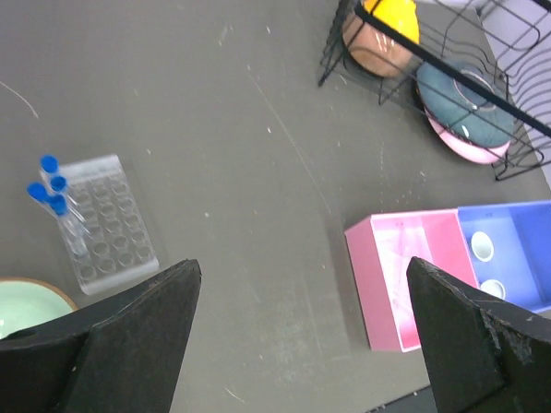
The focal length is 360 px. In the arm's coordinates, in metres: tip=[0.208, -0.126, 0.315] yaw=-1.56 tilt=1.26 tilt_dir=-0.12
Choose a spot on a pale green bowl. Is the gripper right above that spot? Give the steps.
Pale green bowl: pixel (31, 303)
Spot straight below the gripper: (205, 324)
Error right in the picture ≈ -0.163 m
Error up in the picture ≈ 0.009 m
Picture right, in the arm's axes = (cos(yaw), sin(yaw)) = (cos(-1.56), sin(-1.56)) = (0.011, -1.000)
Picture up, in the arm's axes = (-sin(yaw), cos(yaw)) = (1.000, 0.011)
Move = error right * picture right + error up * picture up = -0.163 * (0.011, -1.000) + 0.009 * (1.000, 0.011) = (0.007, 0.163) m
Goal = tip + move = (0.208, -0.126) + (0.007, 0.163) = (0.215, 0.037) m
Length of the move = sqrt(0.007^2 + 0.163^2) = 0.163 m
Lined up (within 0.02 m)? 0.163 >= 0.02, so no
